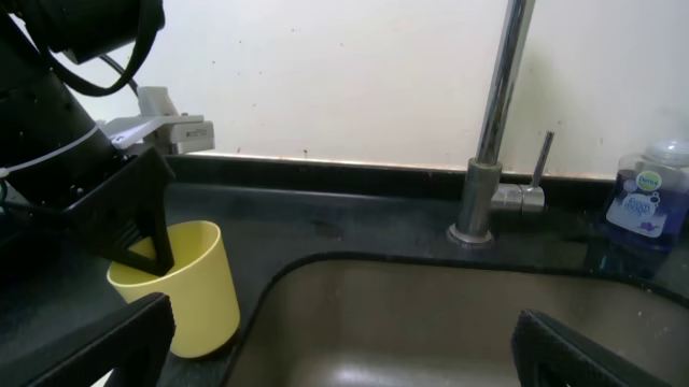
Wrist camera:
the faucet near (x=497, y=118) offset from fingertips along pointing direction:
30.2 cm
the faucet near (x=497, y=118) left or right of hand:
right
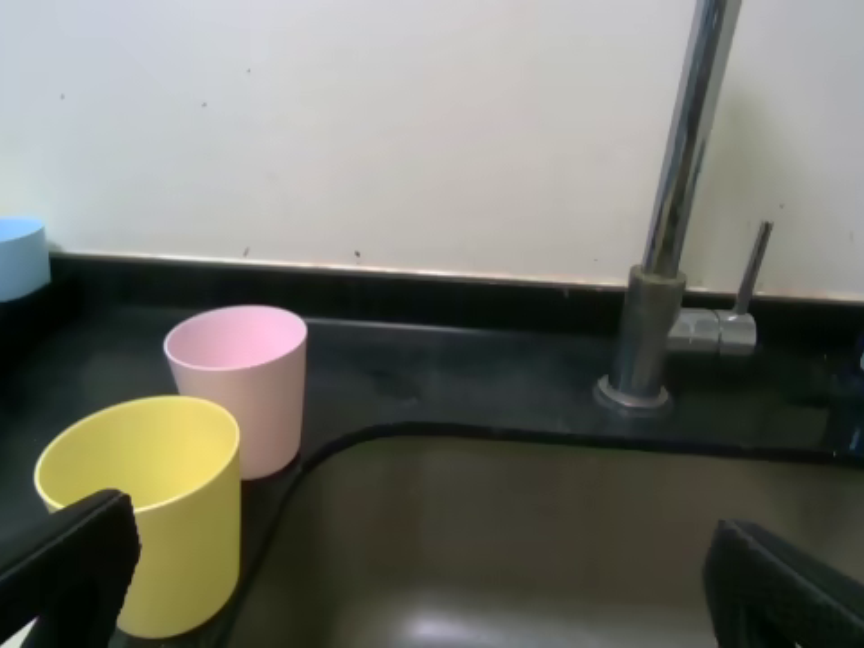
the tap near (x=679, y=198) offset from fingertips along pointing direction:
30.2 cm
the tap near (x=679, y=198) left or right of hand:
right
